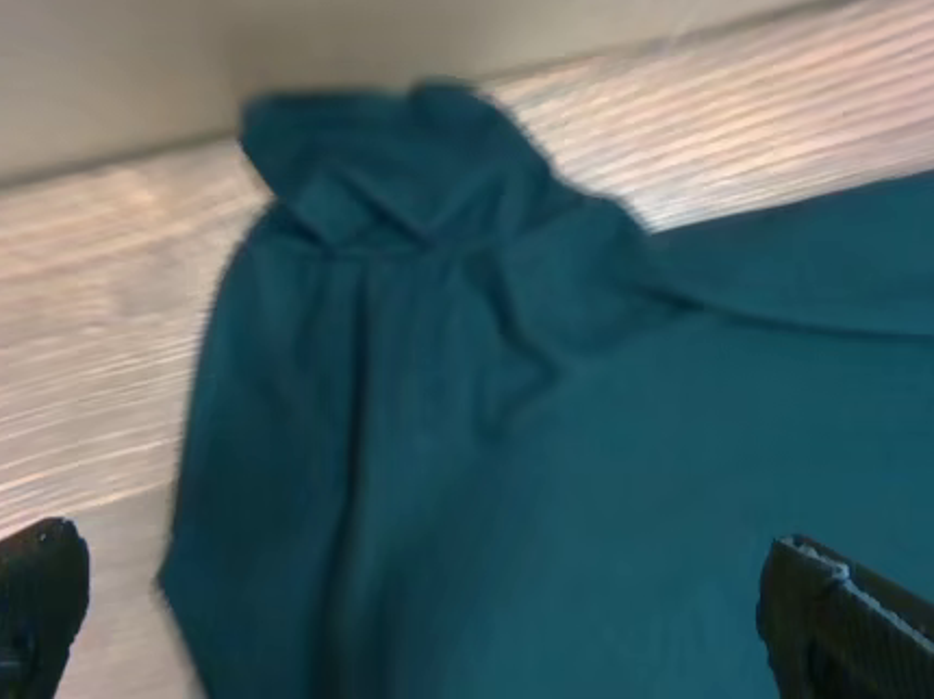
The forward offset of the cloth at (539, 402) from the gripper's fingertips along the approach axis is 0.224 meters.
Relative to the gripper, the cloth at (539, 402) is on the right.
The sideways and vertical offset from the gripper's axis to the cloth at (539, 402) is 0.055 meters right and 0.123 meters down.
